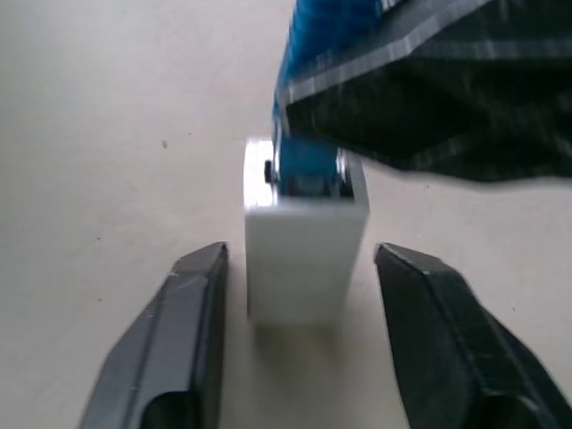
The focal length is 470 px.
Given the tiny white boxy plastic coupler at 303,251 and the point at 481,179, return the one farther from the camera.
The tiny white boxy plastic coupler at 303,251

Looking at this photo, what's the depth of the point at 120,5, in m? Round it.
0.13 m

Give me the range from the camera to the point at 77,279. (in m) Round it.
0.10 m

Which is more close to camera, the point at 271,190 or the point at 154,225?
The point at 271,190

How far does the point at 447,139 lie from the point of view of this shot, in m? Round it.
0.06 m

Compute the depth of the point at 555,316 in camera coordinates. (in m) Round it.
0.12 m

